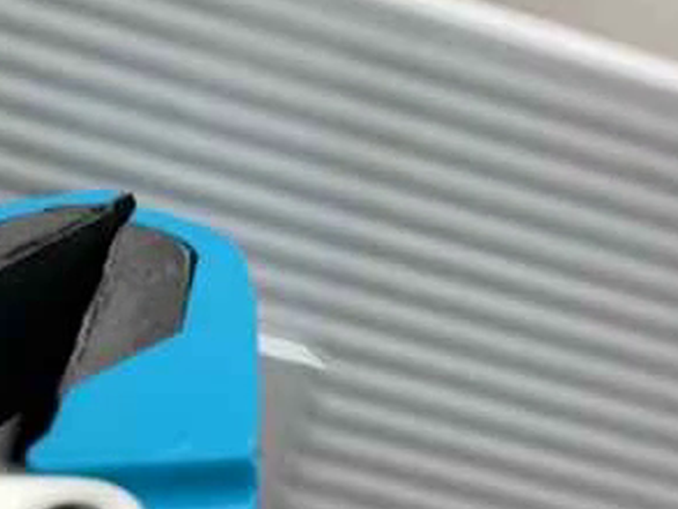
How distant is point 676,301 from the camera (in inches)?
8.84

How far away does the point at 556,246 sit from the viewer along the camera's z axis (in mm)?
222

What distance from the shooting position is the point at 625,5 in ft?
2.21

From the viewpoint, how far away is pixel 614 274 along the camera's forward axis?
223 mm

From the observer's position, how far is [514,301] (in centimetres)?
22.6

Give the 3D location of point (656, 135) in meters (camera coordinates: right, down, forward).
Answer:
(0.066, -0.025, 0.213)

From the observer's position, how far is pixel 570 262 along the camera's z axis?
0.730 ft

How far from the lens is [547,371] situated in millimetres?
231

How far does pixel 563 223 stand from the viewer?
221mm

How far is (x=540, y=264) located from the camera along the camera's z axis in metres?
0.22
